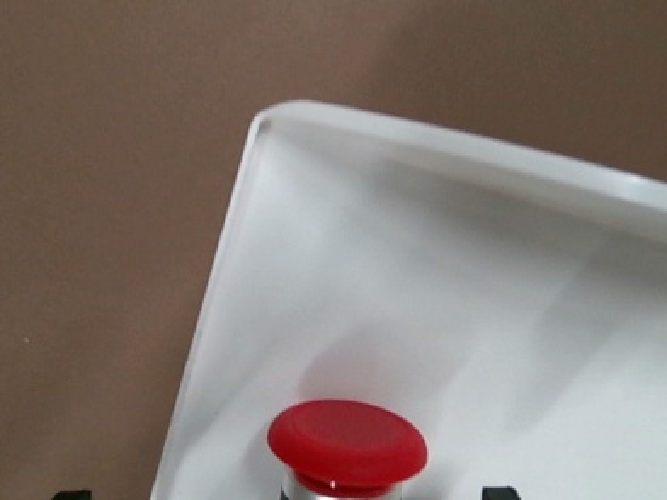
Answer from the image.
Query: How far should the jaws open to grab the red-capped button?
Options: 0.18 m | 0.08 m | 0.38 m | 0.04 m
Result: 0.04 m
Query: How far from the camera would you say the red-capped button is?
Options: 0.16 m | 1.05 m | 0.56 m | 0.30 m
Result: 0.16 m
